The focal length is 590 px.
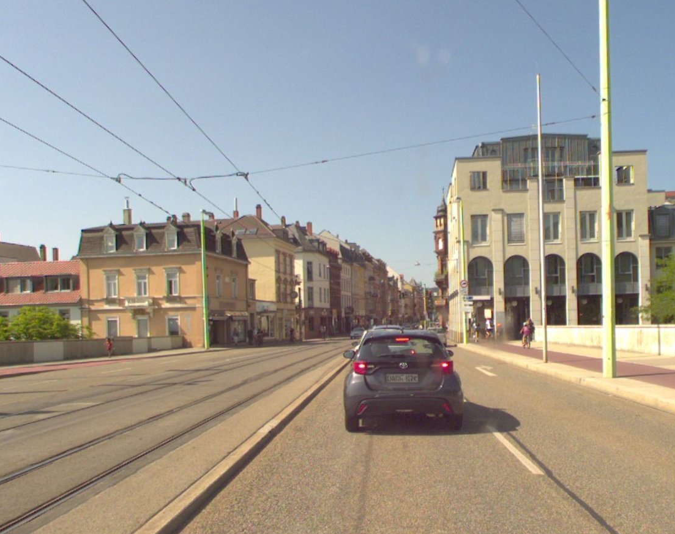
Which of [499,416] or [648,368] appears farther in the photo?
[648,368]

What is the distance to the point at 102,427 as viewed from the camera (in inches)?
363

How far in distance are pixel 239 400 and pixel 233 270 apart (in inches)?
1848

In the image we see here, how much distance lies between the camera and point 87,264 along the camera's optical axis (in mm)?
53486

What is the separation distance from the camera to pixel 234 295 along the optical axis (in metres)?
58.4

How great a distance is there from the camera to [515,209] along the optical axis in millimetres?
46813

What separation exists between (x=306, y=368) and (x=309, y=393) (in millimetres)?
9071

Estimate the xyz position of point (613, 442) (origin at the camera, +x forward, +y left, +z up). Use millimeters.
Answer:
(7188, -3547, -2213)

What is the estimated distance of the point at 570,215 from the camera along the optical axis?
4608 cm

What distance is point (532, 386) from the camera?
14.3 m

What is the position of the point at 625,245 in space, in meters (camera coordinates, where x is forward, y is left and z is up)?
(45.31, -22.63, 1.64)

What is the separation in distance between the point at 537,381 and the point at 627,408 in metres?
5.39

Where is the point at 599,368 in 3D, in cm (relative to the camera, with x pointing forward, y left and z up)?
(1618, -747, -285)

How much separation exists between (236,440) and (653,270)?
46.7 metres

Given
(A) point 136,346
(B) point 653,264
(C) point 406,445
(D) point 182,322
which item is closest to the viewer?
(C) point 406,445

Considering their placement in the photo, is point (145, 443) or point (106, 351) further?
point (106, 351)

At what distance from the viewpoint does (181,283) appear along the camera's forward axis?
169 ft

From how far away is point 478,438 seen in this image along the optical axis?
7.67 m

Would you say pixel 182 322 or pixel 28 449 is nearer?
pixel 28 449

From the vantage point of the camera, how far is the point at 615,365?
17.1 meters

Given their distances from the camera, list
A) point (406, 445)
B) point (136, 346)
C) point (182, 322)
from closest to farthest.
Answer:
point (406, 445) → point (136, 346) → point (182, 322)

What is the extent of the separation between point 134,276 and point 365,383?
156 ft

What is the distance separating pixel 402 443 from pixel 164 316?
4681cm
